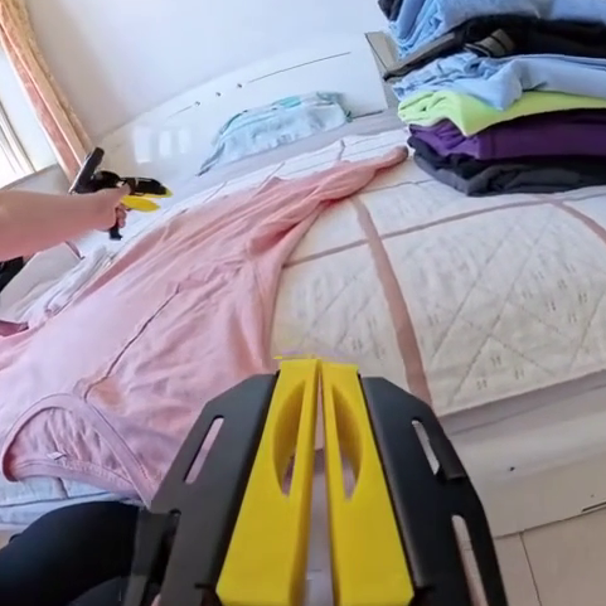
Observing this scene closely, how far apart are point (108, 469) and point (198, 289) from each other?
0.652 ft

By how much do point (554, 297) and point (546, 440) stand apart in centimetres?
11.8

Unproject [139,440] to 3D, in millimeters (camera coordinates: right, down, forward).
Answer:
(-142, 108, 268)

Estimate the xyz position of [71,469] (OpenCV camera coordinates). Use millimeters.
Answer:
(-243, 151, 290)

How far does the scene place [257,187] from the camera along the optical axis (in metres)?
0.82

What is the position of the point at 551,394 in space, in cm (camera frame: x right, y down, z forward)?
(18.2, 5.6, 21.4)

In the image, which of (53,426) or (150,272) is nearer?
(53,426)

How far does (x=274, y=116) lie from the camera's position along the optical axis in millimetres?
1876

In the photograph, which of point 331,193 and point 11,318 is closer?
point 331,193

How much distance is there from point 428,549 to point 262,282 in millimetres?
274

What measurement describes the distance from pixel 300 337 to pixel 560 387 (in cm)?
19.6

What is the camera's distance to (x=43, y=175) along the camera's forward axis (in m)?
1.91

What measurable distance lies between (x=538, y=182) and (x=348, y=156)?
55.6 centimetres

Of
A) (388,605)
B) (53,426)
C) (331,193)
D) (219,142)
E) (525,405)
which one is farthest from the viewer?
(219,142)

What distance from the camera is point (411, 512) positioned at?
0.06 metres

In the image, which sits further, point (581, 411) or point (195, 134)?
point (195, 134)

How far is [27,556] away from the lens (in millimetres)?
206

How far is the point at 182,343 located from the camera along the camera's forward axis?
30.0cm

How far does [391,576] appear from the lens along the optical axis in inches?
1.96

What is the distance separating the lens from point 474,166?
0.37 meters

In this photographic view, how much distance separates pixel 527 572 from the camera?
45.1cm

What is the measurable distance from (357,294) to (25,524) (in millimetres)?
509

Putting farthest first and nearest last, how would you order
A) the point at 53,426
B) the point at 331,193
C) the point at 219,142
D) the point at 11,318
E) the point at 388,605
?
the point at 219,142
the point at 11,318
the point at 331,193
the point at 53,426
the point at 388,605
